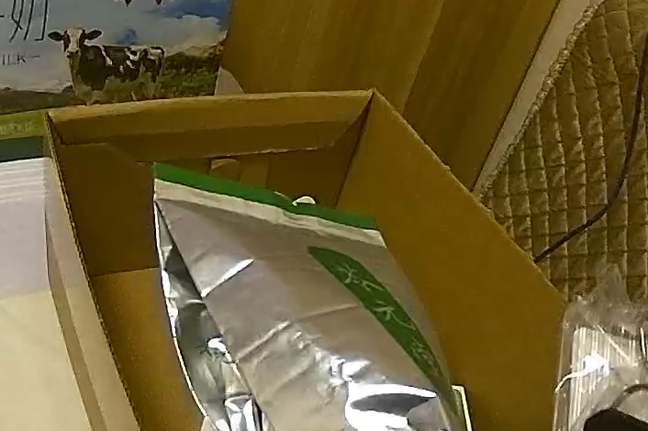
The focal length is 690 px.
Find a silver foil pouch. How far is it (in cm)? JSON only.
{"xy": [306, 343], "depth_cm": 14.8}
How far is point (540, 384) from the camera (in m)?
0.355
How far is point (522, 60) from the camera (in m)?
0.909
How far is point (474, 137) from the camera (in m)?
0.985
